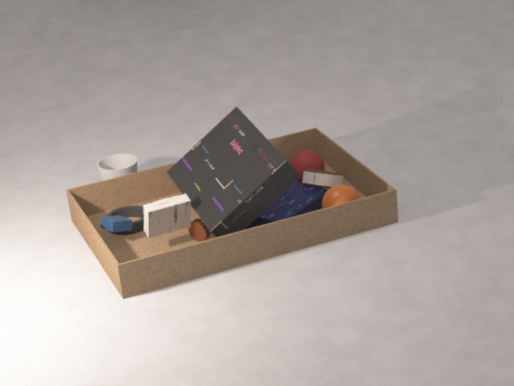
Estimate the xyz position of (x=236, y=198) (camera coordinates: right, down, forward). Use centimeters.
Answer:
(-4.1, 1.0, 256.4)

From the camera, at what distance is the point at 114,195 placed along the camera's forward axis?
283.3cm

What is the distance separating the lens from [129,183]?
283.7 cm

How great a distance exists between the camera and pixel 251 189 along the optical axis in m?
2.552

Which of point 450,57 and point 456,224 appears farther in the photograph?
point 450,57

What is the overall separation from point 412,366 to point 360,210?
0.512m

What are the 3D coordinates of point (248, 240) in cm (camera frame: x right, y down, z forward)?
(-1.7, 9.3, 253.8)

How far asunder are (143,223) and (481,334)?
822 millimetres

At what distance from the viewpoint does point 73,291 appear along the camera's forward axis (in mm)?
2528

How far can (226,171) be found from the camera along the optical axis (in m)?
2.636

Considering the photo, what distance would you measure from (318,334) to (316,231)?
34.4 cm

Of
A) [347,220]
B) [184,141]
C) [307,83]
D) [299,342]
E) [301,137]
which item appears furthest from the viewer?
[307,83]

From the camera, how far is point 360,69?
350.7 cm

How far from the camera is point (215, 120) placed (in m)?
3.274

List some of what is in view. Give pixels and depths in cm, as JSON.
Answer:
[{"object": "can", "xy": [321, 178], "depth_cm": 271.3}]

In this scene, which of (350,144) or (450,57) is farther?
(450,57)

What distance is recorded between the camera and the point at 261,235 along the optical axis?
2546mm

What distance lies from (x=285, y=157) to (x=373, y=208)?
39.7cm
